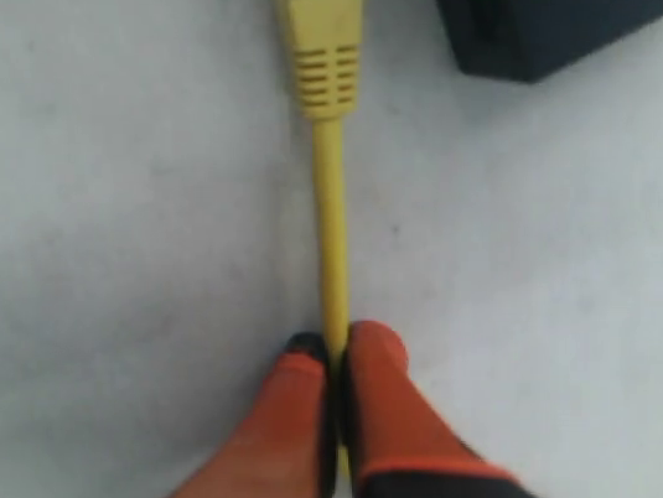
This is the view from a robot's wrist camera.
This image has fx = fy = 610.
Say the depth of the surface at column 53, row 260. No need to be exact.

107 millimetres

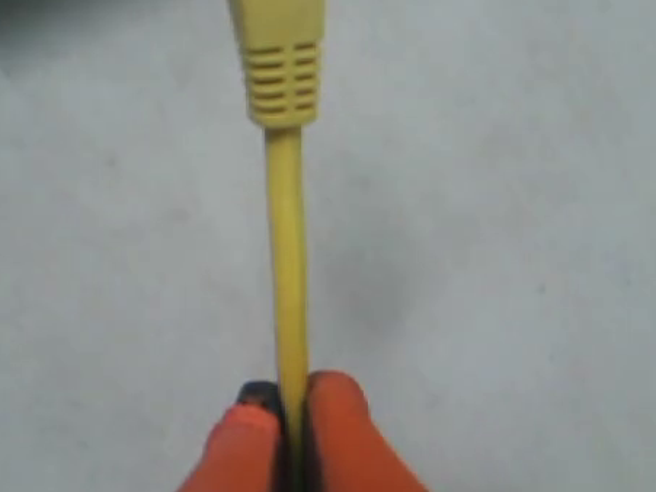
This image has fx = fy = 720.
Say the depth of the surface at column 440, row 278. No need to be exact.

175 millimetres

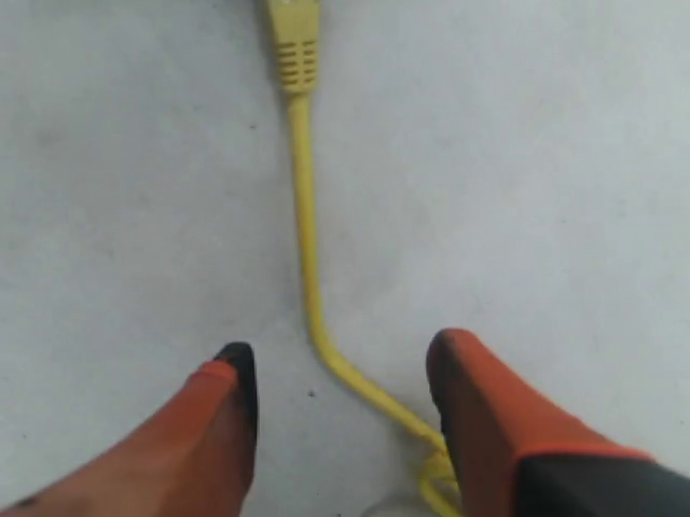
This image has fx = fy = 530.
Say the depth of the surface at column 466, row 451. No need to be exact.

98 millimetres

